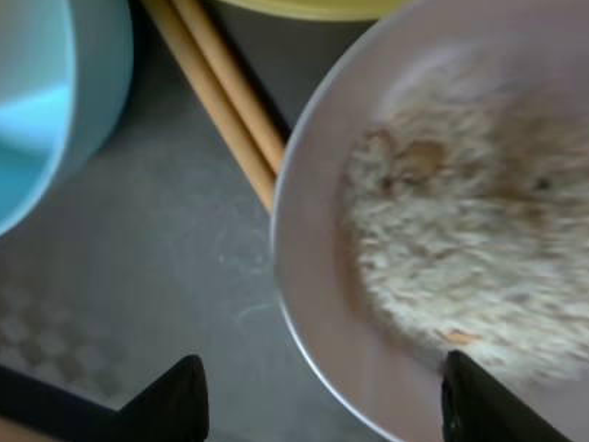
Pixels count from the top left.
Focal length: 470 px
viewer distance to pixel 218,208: 16.4 centimeters.
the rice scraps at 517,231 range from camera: 14.3 centimeters.
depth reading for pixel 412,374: 16.0 centimeters.
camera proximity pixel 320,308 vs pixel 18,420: Pixel 320,308.
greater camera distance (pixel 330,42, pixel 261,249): Pixel 261,249.
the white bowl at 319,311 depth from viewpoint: 15.1 centimeters.
